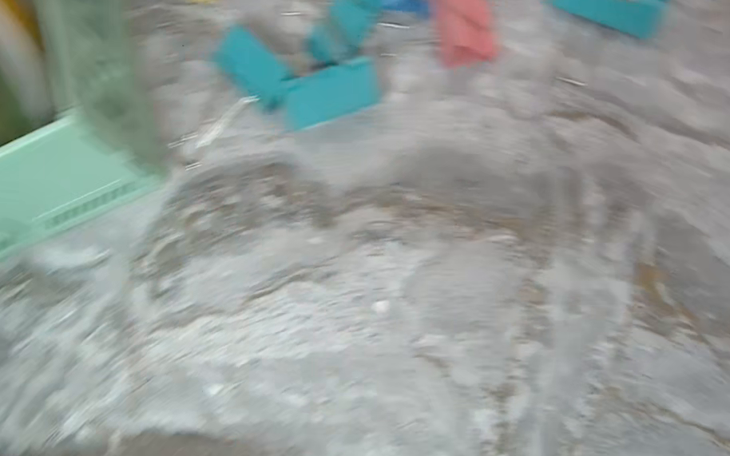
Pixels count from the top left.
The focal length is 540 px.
dist pixel (722, 253) to pixel (402, 185) (meters):
0.145
depth to pixel (722, 253) (meters):
0.265
range to pixel (402, 185) (meters):
0.287
line length pixel (331, 113) to pixel (21, 433) (meters):
0.236
sensor-to-pixel (331, 113) distance (meters):
0.280
pixel (60, 127) distance from lens (meters):
0.216
